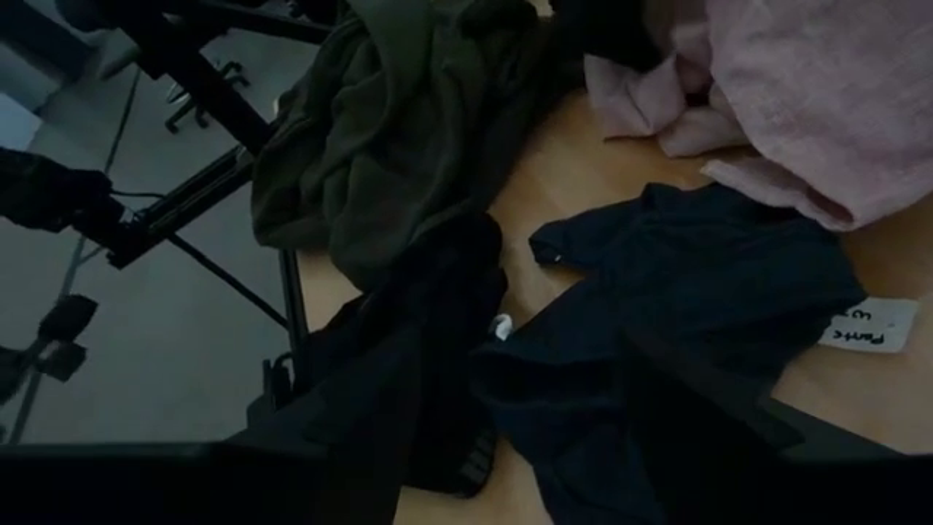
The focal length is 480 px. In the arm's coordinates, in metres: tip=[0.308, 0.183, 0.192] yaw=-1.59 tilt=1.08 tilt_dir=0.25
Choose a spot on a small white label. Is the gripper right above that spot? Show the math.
Small white label: pixel (873, 324)
Where the gripper would land: (657, 502)
Gap right in the picture ≈ 0.129 m
Gap up in the picture ≈ 0.074 m
Picture right, in the arm's axes = (cos(yaw), sin(yaw)) = (cos(-1.59), sin(-1.59)) = (-0.019, -1.000)
Picture up, in the arm's axes = (-sin(yaw), cos(yaw)) = (1.000, -0.019)
Move = gap right * picture right + gap up * picture up = 0.129 * (-0.019, -1.000) + 0.074 * (1.000, -0.019) = (0.072, -0.130) m
Target = tip + move = (0.308, 0.183) + (0.072, -0.130) = (0.380, 0.053) m
Length of the move = sqrt(0.072^2 + (-0.130)^2) = 0.149 m
Lined up (within 0.02 m)? 0.149 >= 0.02, so no
